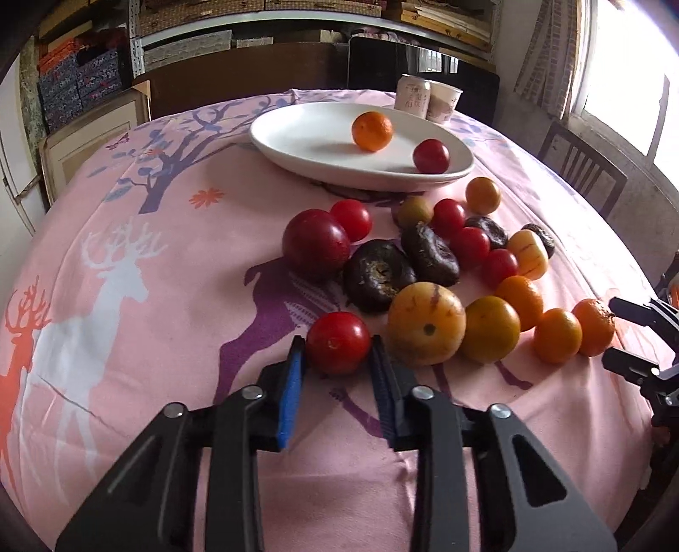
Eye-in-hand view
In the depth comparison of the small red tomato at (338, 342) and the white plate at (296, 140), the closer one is the small red tomato.
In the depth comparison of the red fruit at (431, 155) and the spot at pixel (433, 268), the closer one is the spot at pixel (433, 268).
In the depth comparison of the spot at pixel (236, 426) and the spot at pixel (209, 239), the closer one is the spot at pixel (236, 426).
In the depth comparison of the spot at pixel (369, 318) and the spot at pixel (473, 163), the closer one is the spot at pixel (369, 318).
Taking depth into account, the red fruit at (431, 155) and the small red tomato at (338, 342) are eight inches apart.
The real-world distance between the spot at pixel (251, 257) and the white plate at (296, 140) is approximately seven inches.
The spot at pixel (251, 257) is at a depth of seven inches.
